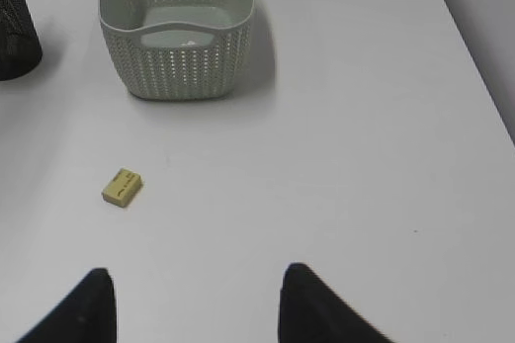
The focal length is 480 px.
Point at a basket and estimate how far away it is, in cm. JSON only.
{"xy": [195, 46], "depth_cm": 43.0}
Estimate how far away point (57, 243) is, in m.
0.389
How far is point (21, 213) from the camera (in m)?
0.410
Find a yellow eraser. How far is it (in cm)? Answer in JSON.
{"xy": [127, 183], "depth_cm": 41.3}
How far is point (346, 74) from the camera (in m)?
0.506
